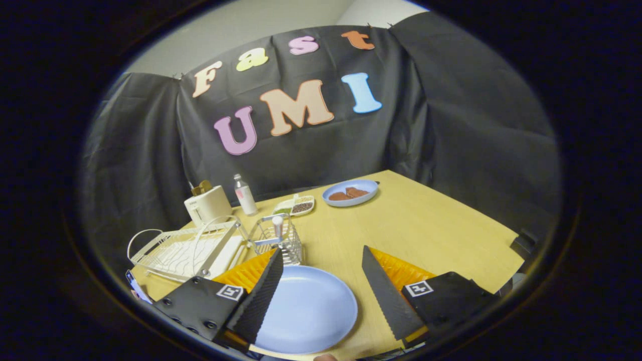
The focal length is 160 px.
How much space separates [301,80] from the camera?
2.544ft

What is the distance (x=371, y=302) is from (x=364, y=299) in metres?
0.01

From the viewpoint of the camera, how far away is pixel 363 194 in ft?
1.80

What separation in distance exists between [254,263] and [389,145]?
0.88 m

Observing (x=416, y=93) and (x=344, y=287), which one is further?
(x=416, y=93)

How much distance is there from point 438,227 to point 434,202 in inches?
5.25

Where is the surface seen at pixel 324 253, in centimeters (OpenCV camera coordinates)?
(-0.2, 15.8, 31.3)

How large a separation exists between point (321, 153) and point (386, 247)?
28.64 inches

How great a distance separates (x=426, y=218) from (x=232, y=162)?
107.3 cm

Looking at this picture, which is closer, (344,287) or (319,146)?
(344,287)

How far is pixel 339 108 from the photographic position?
823 millimetres

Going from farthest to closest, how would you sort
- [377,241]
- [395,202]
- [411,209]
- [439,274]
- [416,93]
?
[416,93]
[395,202]
[411,209]
[377,241]
[439,274]

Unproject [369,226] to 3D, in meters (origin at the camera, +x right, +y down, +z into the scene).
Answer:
(0.106, 0.110, 0.377)

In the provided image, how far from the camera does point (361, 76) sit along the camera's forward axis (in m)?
0.73

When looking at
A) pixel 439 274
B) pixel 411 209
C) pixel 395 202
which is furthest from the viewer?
pixel 395 202

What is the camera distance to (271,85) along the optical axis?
0.79 m

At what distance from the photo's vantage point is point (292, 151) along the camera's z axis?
918 millimetres

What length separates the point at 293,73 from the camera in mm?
761

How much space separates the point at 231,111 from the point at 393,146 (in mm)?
1029

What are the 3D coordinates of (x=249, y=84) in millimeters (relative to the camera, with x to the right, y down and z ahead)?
(-491, -755, 778)

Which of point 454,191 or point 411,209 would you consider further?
point 454,191

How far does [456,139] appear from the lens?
0.61 metres

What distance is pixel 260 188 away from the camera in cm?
99.7
